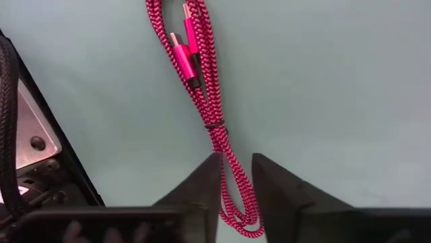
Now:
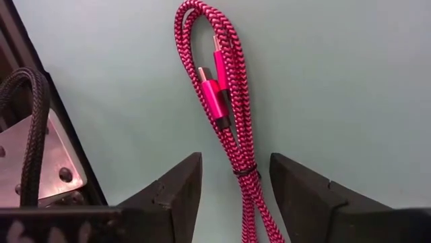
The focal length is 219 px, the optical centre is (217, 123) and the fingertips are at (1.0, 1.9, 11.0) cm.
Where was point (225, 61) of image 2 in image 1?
[195, 26]
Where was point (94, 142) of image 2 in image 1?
[67, 111]
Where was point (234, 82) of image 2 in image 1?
[203, 45]
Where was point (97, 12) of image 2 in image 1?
out of view
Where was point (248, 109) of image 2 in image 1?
[215, 70]
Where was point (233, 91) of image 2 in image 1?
[202, 54]
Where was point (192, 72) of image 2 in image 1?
[164, 38]
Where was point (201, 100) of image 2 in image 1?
[173, 64]
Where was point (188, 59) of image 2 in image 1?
[160, 26]
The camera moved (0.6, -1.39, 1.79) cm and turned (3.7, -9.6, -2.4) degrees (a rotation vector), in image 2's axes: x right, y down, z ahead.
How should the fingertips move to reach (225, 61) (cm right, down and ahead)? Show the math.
In image 1: (195, 26)
Lens distortion: small
With the camera's turn undone = (195, 26) rotated by (-3.7, 9.6, 2.4) degrees = (236, 43)
Shift in y = 43 − 61 = -18 px
Pixels from centre = 43 − 123 = -80 px
Depth = (focal length × move down − pixels from centre × move ahead) ÷ shift = (219 × (-1.39) − (-80) × 1.79) ÷ (-18) = (-304.41 − (-143.2)) ÷ (-18) = -161.21 ÷ (-18) = 9.0 cm
Right of the camera = (x − centre x) × depth ÷ focal length = (225 − 217) × 9.0 ÷ 219 = 0.3 cm
Down from the camera = (y − centre y) × depth ÷ focal length = (61 − 123) × 9.0 ÷ 219 = -2.5 cm
From the fingertips = (right, down, depth) − fingertips = (0.3, -2.5, 9.0) − (1.0, 1.9, 11.0) = (-0.7, -4.4, -2.0) cm
Would the fingertips close on that exact spot? no
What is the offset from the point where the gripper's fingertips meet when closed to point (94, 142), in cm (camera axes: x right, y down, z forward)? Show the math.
In image 1: (67, 111)
Lens distortion: small
With the camera's turn undone = (67, 111) rotated by (-3.7, 9.6, 2.4) degrees = (116, 121)
Shift in x = 116 − 94 = 22 px
Pixels from centre = 116 − 217 = -101 px
Depth = (focal length × move right − pixels from centre × move ahead) ÷ shift = (219 × 0.6 − (-101) × 1.79) ÷ 22 = (131.4 − (-180.79)) ÷ 22 = 312.19 ÷ 22 = 14.2 cm
Right of the camera = (x − centre x) × depth ÷ focal length = (94 − 217) × 14.2 ÷ 219 = -8.0 cm
Down from the camera = (y − centre y) × depth ÷ focal length = (142 − 123) × 14.2 ÷ 219 = 1.2 cm
From the fingertips = (right, down, depth) − fingertips = (-8.0, 1.2, 14.2) − (1.0, 1.9, 11.0) = (-9.0, -0.7, 3.2) cm
Would the fingertips close on that exact spot? no
